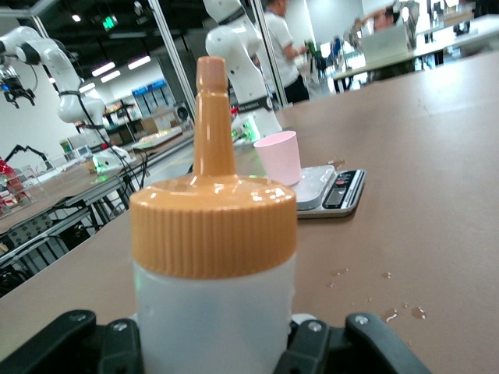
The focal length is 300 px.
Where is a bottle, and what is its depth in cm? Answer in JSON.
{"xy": [214, 230], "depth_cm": 7.5}
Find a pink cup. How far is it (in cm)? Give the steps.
Pixel: (277, 151)
Edge pixels: (262, 162), (298, 156)
Size in the image = √((298 − 262)² + (162 − 156)²) = 36 px
True size ≈ 6.2 cm
Depth = focal length × true size / size in the image = 300 × 6.2 / 36 = 51.7 cm
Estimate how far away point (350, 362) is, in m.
0.09
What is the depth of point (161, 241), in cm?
7.7
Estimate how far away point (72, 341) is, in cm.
9.3
